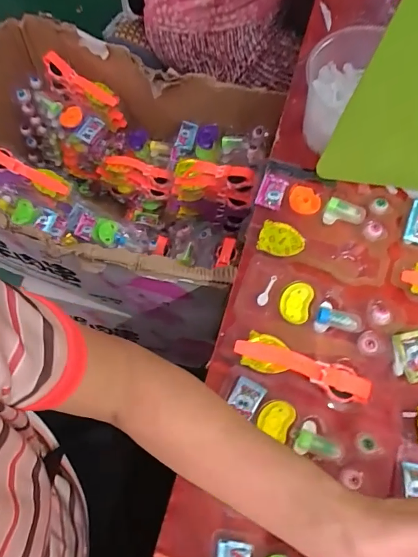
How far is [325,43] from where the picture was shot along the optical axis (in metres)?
0.509

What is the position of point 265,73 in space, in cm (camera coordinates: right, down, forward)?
(10.9, -40.9, 85.2)

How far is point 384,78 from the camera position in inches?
16.72

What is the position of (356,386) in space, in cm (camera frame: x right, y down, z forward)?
(15.1, 11.5, 40.4)

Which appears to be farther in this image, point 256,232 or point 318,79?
point 318,79

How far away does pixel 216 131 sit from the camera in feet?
2.413

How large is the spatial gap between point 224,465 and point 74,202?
0.611 metres

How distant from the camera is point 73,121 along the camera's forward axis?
72.1cm

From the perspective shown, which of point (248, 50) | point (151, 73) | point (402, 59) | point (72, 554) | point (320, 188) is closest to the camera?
point (72, 554)

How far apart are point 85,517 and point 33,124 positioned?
2.295 feet

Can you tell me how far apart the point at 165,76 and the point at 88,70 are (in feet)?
0.540

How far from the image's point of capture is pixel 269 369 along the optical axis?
40.6 centimetres

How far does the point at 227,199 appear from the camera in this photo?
72.4 centimetres

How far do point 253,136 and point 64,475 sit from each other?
60.5cm

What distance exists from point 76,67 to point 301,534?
2.687 ft

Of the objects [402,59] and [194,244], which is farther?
[194,244]

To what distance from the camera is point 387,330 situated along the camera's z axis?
1.422 ft

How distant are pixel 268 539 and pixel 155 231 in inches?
24.32

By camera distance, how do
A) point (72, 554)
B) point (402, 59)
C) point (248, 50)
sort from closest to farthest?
point (72, 554) < point (402, 59) < point (248, 50)

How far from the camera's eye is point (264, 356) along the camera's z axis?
409 mm

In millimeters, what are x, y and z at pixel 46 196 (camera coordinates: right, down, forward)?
(-295, -143, 690)

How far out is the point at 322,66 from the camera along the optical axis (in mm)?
528

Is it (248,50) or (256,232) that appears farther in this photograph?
(248,50)
